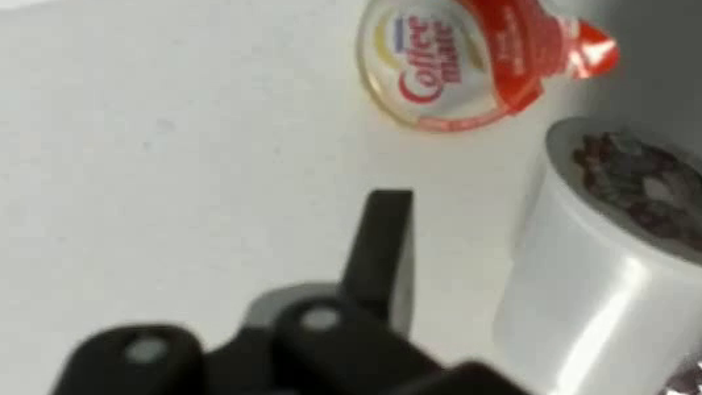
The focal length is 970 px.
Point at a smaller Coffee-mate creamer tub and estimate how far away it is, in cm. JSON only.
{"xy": [464, 44], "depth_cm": 16.8}
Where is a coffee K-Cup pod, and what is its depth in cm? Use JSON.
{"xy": [630, 269], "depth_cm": 16.8}
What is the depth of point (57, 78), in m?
0.187
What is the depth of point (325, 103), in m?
0.196
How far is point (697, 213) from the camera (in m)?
0.183
